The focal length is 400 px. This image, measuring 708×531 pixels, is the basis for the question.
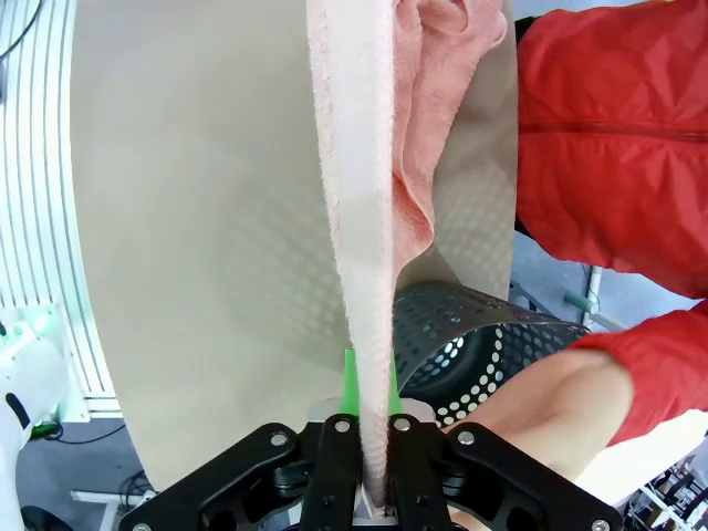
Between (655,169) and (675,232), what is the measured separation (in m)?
0.068

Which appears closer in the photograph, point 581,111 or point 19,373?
point 581,111

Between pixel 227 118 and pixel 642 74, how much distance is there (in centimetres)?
47.0

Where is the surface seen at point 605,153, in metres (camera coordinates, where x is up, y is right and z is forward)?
(0.135, 0.281, 0.375)

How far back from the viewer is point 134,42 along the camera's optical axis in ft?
1.219

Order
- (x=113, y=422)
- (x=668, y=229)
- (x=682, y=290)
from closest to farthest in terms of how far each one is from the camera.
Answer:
1. (x=668, y=229)
2. (x=682, y=290)
3. (x=113, y=422)

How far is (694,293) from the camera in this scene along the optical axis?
0.344m

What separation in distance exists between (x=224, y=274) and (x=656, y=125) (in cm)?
52.7

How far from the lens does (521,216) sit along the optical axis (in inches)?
23.51

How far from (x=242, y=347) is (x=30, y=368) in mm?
378

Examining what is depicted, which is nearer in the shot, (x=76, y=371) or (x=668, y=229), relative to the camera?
(x=668, y=229)

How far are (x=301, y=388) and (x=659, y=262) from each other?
0.496m

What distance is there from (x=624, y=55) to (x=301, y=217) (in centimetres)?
43.4

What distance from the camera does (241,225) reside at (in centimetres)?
47.0

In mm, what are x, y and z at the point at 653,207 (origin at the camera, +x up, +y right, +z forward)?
(68, 312, 333)

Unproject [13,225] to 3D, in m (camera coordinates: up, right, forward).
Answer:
(0.082, -0.587, 0.502)

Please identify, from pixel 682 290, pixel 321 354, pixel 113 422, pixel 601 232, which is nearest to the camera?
pixel 682 290

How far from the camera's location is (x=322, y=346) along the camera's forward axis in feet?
1.779

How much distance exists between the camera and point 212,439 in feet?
1.779

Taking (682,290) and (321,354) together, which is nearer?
(682,290)

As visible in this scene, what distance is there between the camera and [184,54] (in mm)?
394

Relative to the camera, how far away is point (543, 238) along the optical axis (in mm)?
589

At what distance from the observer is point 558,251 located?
1.912 ft
